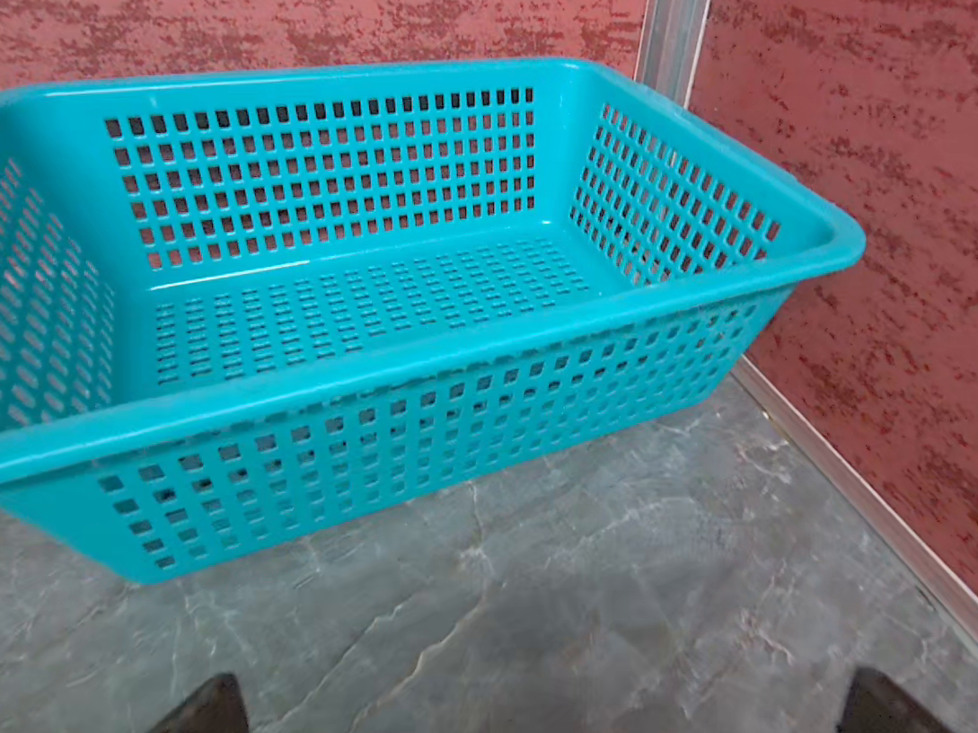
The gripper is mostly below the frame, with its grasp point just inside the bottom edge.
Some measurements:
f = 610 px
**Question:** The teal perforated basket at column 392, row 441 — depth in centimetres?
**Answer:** 22 cm.

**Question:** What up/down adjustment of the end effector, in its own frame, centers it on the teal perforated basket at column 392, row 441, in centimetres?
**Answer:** Down: 3 cm.

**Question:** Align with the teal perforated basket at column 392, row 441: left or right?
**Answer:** Left.

